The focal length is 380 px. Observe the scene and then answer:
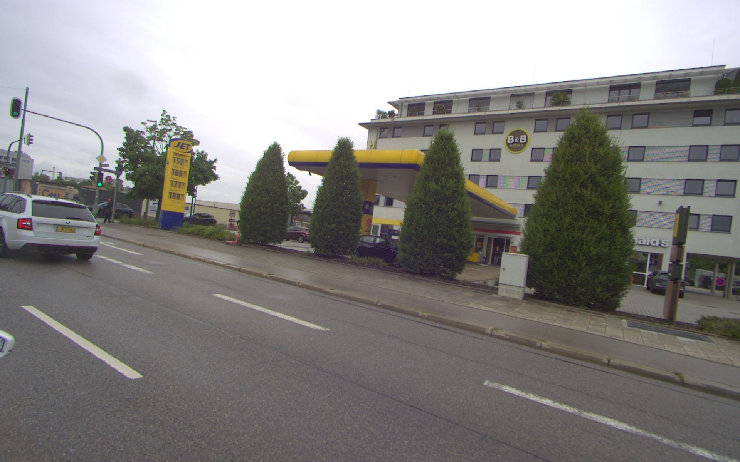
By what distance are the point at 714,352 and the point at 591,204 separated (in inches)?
190

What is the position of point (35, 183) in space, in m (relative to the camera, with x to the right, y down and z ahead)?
(-32.64, -5.40, 36.92)

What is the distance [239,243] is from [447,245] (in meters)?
10.5

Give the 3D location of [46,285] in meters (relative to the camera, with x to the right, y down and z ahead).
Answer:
(-5.57, 0.73, 6.53)

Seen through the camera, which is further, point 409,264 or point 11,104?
point 11,104

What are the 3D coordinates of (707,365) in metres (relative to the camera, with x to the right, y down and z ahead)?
(6.26, 2.22, 7.08)

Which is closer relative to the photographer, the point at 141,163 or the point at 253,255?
the point at 253,255

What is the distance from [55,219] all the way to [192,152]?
2301 cm

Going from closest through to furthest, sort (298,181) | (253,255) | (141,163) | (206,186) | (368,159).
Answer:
(253,255) < (368,159) < (141,163) < (206,186) < (298,181)

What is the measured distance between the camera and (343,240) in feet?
56.3

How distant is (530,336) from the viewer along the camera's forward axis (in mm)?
7724

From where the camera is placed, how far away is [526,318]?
9.33 metres

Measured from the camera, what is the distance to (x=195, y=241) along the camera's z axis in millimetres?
19085

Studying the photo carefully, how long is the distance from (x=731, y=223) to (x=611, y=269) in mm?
27873

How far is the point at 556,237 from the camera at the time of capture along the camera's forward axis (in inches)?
463

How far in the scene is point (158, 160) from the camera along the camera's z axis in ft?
99.1

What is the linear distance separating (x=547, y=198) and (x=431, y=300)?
221 inches

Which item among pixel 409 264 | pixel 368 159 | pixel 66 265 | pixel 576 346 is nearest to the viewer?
pixel 576 346

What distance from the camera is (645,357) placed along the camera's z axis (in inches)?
281

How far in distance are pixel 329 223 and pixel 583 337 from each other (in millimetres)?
11549

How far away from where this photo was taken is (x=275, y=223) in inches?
781

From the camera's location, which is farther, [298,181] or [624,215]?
[298,181]

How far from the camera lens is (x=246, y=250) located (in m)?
17.5
